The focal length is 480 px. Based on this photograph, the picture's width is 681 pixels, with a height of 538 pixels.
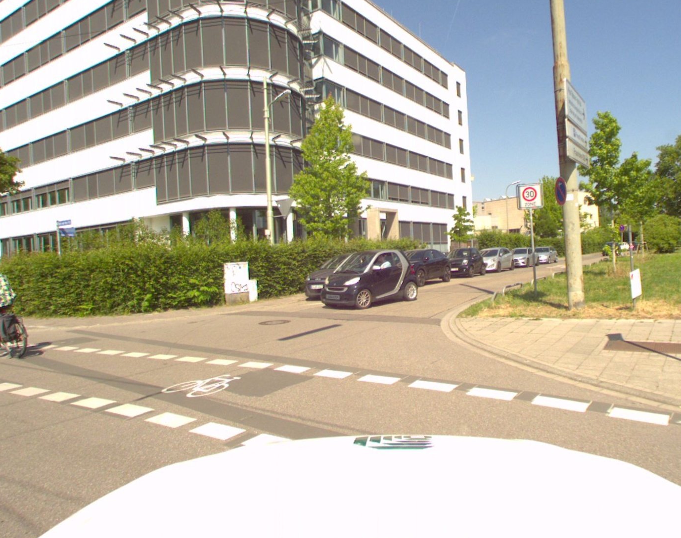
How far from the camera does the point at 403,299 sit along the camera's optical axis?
13079mm

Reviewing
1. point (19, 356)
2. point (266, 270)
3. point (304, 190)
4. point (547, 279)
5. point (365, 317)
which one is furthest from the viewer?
point (304, 190)

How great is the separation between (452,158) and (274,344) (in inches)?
1756

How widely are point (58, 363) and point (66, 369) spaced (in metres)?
0.63

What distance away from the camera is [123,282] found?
1515 cm

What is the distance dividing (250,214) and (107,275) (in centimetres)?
1602

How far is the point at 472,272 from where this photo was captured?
2390cm

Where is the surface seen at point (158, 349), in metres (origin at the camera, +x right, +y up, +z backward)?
(-2.89, -1.28, -8.13)

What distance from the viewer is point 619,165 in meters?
17.0

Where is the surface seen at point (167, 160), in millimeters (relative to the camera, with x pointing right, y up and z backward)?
(-8721, 5499, -25394)

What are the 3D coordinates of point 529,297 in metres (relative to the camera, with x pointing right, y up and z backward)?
(4.42, -0.67, -10.80)

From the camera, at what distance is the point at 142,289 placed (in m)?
15.2

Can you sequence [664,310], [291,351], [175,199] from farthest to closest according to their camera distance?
[175,199] → [664,310] → [291,351]

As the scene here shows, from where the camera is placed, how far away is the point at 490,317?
29.5 feet

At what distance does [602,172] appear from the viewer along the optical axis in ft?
53.3

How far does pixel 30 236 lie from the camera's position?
35446 millimetres

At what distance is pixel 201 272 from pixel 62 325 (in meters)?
4.16

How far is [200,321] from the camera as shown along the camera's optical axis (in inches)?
461

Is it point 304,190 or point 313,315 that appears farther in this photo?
point 304,190

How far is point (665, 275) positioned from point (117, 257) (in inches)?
645

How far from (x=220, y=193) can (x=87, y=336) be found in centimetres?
1451

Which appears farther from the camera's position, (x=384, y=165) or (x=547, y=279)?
(x=384, y=165)
